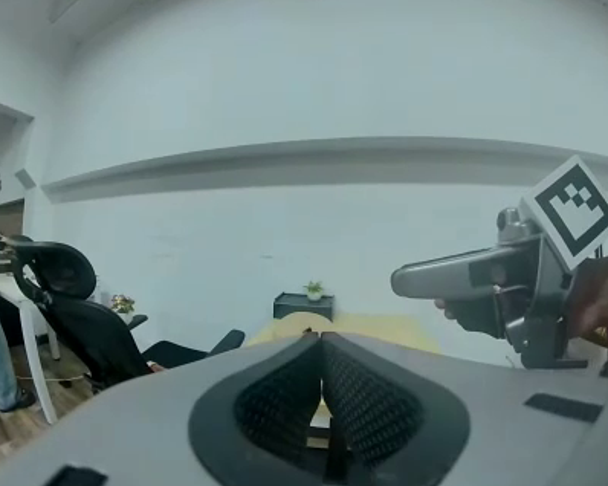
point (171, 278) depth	122.0 cm
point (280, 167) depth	108.2 cm
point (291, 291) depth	107.7 cm
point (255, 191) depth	110.8 cm
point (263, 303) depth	110.6 cm
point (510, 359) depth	85.9 cm
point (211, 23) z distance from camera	100.0 cm
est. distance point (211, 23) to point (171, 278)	155.1 cm
